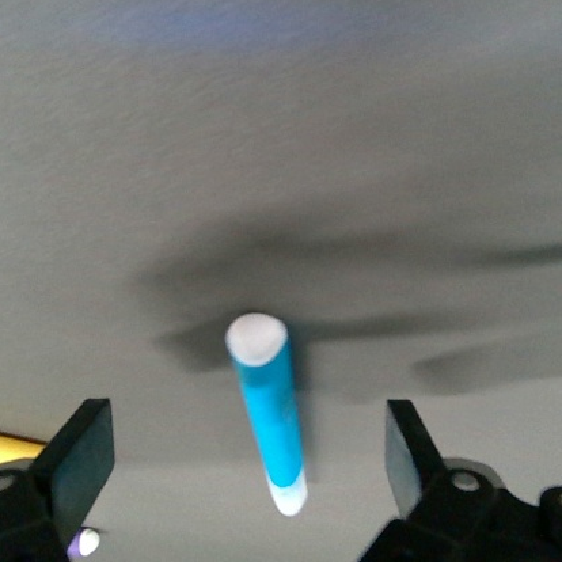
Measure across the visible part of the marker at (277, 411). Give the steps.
Actual size ≈ 1.5 cm
Opposite edges: (250, 420), (298, 406)
Size in pixels = √((298 - 250)² + (420 - 406)²) = 50 px
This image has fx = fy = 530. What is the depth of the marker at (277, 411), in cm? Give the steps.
Distance from the camera = focal length · actual size / size in pixels = 530 · 1.5 / 50 = 15.9 cm
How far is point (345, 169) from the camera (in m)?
0.102
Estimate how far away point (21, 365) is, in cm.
17.8
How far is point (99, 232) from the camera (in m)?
0.124
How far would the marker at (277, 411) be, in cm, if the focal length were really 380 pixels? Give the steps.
Distance from the camera = focal length · actual size / size in pixels = 380 · 1.5 / 50 = 11.4 cm
